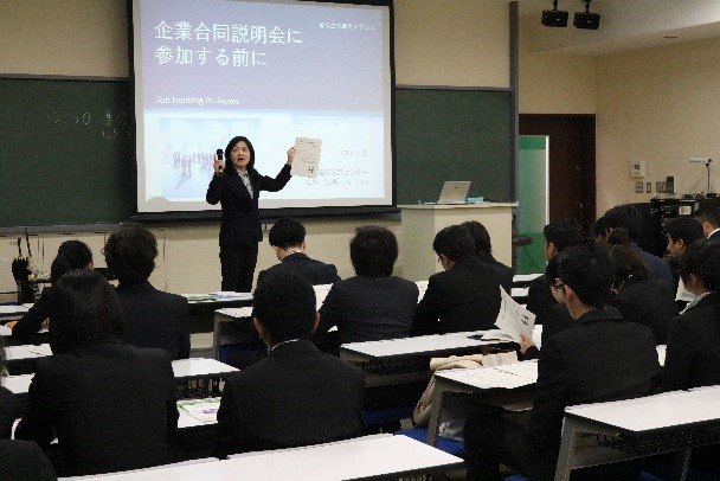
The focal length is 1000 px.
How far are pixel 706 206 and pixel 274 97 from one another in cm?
369

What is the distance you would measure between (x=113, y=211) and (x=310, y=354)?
18.3ft

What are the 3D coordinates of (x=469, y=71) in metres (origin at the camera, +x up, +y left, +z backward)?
(1.62, -1.05, -9.57)

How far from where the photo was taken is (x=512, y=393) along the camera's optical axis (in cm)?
346

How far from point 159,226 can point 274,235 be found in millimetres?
2978

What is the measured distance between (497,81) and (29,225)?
4.66 meters

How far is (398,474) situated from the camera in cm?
234

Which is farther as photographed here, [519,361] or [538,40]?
[538,40]

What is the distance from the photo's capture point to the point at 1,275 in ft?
24.7

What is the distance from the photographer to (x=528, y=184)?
37.1 ft

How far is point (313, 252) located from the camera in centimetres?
881

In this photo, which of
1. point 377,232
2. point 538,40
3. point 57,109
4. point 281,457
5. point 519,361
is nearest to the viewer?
point 281,457

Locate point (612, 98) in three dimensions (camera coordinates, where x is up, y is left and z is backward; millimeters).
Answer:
(1628, -2909, -11461)

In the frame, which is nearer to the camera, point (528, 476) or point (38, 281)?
point (528, 476)

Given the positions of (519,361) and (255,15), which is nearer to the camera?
(519,361)

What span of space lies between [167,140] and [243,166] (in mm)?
1062

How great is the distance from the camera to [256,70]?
8.28 m

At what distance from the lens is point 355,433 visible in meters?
2.73

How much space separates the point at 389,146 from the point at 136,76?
2380mm

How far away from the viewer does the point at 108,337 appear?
2.64 metres

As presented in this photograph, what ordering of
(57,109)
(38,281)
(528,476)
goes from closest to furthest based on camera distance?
(528,476) < (38,281) < (57,109)

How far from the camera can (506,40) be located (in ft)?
32.0

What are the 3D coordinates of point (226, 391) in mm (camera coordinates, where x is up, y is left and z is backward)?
(-396, 350, -2615)
